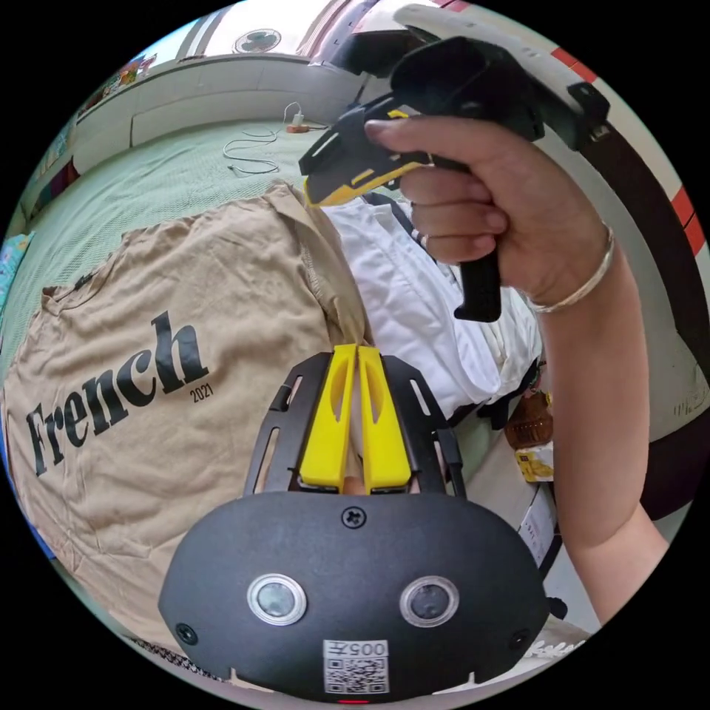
(1) In this picture, how far from the camera is point 210,455?
(1) 0.42 meters
(2) 0.22 meters
Solution: 2
(2) does point 411,357 sit closer to the lens than point 499,465 does
(1) Yes
(2) No
Solution: 1
(3) Is it point 274,291 or point 381,214 that's closer to the camera?
(1) point 381,214
(2) point 274,291
Solution: 2
(4) Is point 487,326 in front of point 452,408, as seen from the camera?
(1) Yes
(2) No
Solution: 2
(5) Distance between point 210,455 and point 411,357 please
(1) 0.16 meters
(2) 0.32 meters
(3) 0.65 meters
Solution: 2
